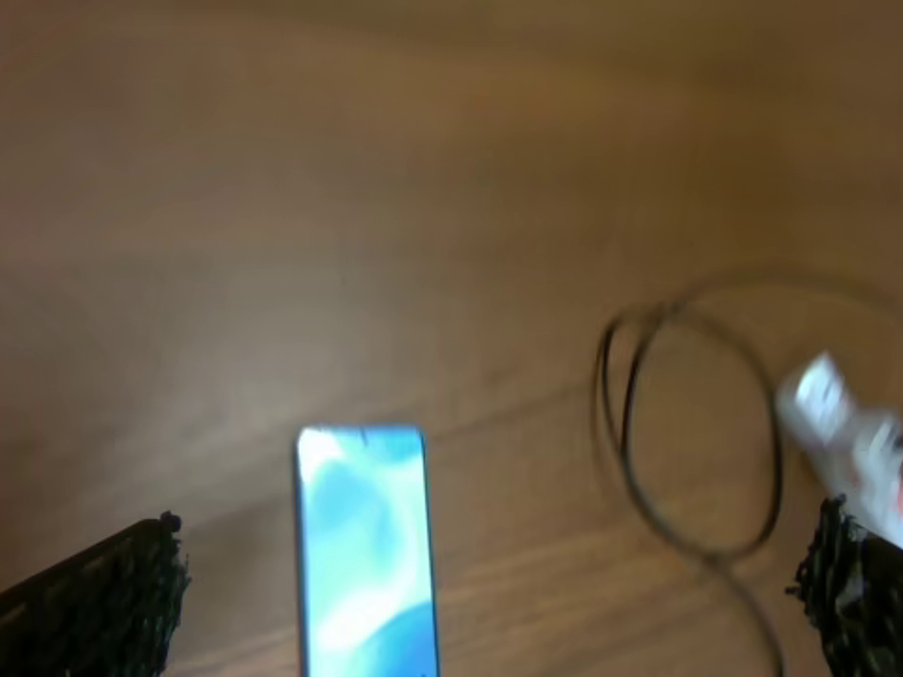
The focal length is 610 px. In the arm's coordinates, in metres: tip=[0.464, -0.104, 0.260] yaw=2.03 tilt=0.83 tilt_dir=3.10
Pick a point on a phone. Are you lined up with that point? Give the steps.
Phone: pixel (369, 629)
Where the gripper would land if it went straight down: (238, 511)
Error right in the image ≈ 0.075 m
Error up in the image ≈ -0.064 m
Image right, in the arm's axes = (cos(yaw), sin(yaw)) = (cos(2.03), sin(2.03)) = (-0.443, 0.896)
Image up, in the arm's axes = (-sin(yaw), cos(yaw)) = (-0.896, -0.443)
Move = error right * image right + error up * image up = 0.075 * (-0.443, 0.896) + (-0.064) * (-0.896, -0.443) = (0.024, 0.096) m
Goal = tip + move = (0.464, -0.104) + (0.024, 0.096) = (0.488, -0.008) m
Length of the move = sqrt(0.024^2 + 0.096^2) = 0.099 m
Lined up (within 0.02 m)? 0.099 >= 0.02, so no
